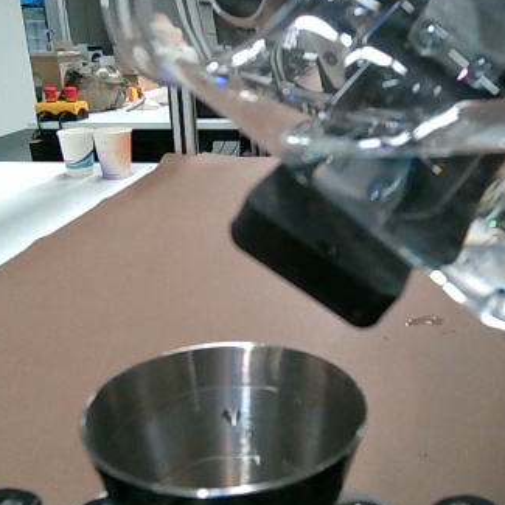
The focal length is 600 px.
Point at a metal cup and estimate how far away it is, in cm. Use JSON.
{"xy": [224, 442], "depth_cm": 13.9}
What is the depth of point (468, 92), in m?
0.14
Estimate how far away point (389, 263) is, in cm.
16.9
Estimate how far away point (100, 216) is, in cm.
85.3
